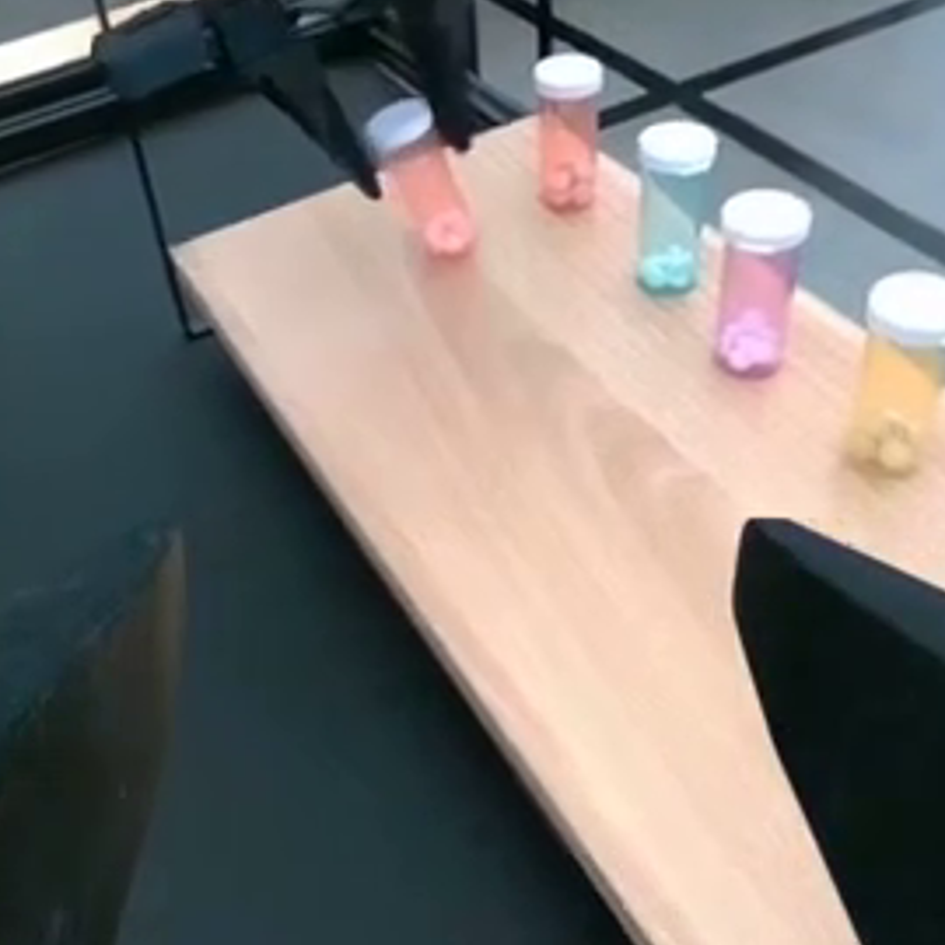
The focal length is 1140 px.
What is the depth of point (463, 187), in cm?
51.2
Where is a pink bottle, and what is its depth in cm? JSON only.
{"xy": [768, 218], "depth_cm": 36.5}
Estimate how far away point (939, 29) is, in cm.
239.9
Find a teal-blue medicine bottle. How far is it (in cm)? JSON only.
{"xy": [673, 141], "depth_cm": 41.0}
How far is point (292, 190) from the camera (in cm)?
60.8
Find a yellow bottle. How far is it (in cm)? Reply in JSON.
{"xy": [922, 306], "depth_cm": 32.2}
